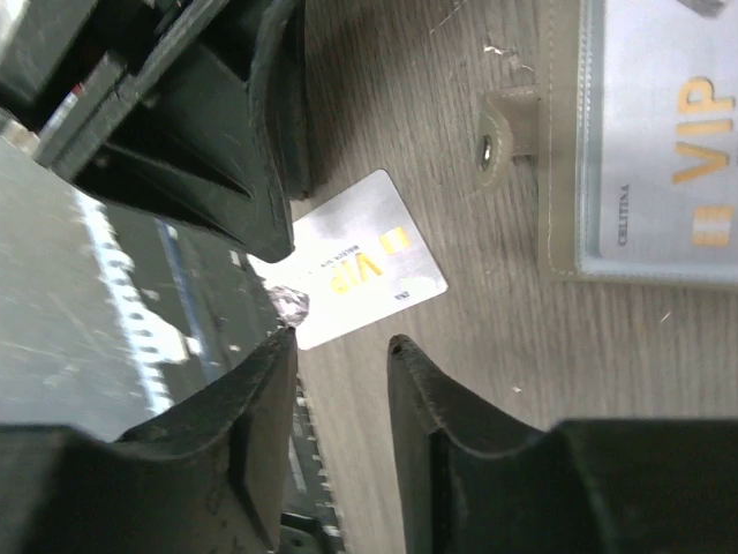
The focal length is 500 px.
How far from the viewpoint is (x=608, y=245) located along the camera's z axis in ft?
0.503

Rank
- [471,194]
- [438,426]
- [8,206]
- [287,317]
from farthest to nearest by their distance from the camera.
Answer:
1. [8,206]
2. [287,317]
3. [471,194]
4. [438,426]

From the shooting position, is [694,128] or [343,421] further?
[343,421]

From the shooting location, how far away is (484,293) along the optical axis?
189mm

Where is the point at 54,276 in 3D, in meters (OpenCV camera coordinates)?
(-0.208, 0.000, 0.320)

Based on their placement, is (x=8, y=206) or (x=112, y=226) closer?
(x=112, y=226)

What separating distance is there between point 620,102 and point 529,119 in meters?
0.028

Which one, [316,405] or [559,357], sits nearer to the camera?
[559,357]

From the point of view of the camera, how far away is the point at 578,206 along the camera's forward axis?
156mm

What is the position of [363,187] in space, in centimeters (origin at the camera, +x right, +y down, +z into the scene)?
(-0.2, -3.5, 19.8)

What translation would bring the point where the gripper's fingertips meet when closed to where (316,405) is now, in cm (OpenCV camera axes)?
(-1.8, 4.5, 10.2)

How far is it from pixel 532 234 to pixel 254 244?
98 mm

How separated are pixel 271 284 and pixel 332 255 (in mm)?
40

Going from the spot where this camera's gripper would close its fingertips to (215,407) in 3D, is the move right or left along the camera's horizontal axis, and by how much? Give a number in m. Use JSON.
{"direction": "left", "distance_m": 0.019}

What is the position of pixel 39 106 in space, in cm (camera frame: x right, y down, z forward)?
(-8.2, -4.3, 12.1)

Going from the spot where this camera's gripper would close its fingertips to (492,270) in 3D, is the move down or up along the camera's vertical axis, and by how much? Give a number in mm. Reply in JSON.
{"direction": "up", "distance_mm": 22}

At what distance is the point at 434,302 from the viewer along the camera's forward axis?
201 mm

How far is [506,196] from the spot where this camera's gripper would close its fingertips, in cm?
7.7

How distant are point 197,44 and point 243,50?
1.1cm

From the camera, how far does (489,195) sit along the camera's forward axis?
176mm

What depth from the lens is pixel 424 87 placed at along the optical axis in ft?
0.570

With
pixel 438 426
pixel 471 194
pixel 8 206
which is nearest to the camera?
pixel 438 426

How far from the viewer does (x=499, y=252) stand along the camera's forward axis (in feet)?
0.595

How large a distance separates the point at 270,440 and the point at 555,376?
5.05 inches

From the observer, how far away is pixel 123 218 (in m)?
0.267

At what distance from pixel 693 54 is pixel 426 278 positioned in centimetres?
10.8

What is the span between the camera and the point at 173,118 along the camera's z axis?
13.6cm
